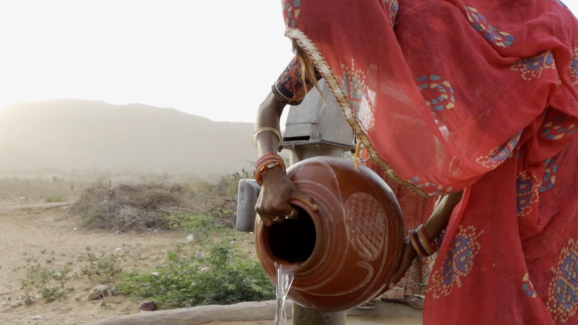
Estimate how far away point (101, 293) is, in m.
6.227
